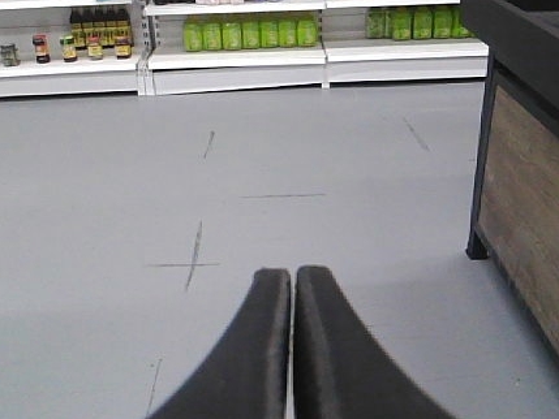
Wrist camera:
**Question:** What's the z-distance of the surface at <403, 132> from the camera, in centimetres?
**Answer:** The camera is 264.2 centimetres from the surface at <403, 132>.

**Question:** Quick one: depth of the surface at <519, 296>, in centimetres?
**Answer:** It's roughly 146.6 centimetres from the lens.

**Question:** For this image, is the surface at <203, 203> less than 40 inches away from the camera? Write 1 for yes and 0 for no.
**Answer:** 0

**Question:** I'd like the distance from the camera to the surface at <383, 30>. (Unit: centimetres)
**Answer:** The surface at <383, 30> sits about 336.1 centimetres away.

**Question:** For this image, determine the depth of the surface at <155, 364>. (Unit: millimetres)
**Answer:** 1477 millimetres or so.

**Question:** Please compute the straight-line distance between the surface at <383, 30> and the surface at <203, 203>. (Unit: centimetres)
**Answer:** Around 173.2 centimetres, point to point.

